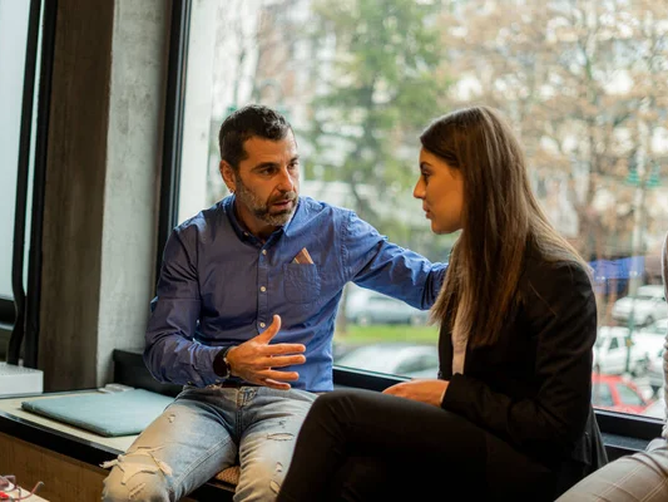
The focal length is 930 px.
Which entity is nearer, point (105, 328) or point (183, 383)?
point (183, 383)

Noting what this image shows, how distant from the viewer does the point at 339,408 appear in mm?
1863

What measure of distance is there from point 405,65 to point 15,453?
1.89 m

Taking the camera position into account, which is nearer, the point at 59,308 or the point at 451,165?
the point at 451,165

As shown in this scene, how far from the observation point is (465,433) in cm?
185

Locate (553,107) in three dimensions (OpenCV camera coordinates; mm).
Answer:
(639, -418, 2724)

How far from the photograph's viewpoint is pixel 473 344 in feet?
6.44

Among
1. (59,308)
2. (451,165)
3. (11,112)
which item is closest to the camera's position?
(451,165)

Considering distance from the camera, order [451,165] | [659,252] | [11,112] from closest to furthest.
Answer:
[451,165]
[659,252]
[11,112]

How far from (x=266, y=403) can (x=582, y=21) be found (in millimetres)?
1401

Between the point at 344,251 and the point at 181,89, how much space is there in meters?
1.42

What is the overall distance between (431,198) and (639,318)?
0.87m

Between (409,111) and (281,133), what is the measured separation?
0.80 meters

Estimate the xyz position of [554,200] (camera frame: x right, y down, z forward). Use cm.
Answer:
(64, -15, 270)

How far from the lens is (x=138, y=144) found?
3724 mm

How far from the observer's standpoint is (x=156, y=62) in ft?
12.4

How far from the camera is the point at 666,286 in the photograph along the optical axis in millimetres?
2073

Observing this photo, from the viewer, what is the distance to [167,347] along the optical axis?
252cm

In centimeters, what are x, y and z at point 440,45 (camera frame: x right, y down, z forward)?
(36, -68, 311)

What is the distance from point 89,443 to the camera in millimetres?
2793

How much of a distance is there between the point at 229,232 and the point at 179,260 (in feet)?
0.55

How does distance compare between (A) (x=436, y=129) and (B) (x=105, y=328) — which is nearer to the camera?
(A) (x=436, y=129)

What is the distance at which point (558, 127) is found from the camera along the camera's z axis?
2.71 meters
